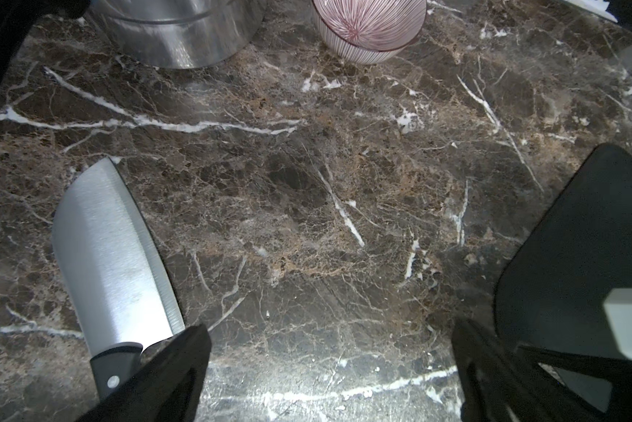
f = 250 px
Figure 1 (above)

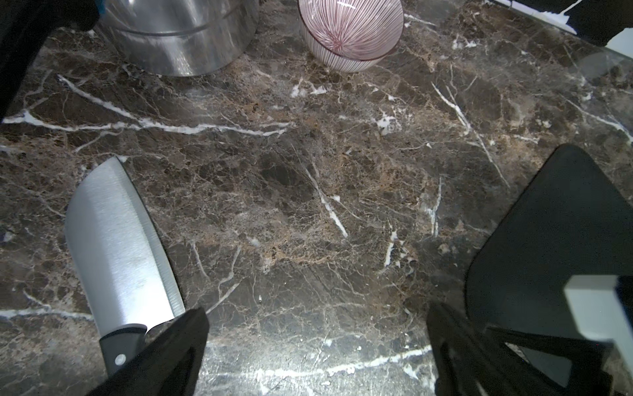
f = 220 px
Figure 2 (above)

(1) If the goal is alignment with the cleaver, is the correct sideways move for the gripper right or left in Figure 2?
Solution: left
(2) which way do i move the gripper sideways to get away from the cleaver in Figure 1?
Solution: right
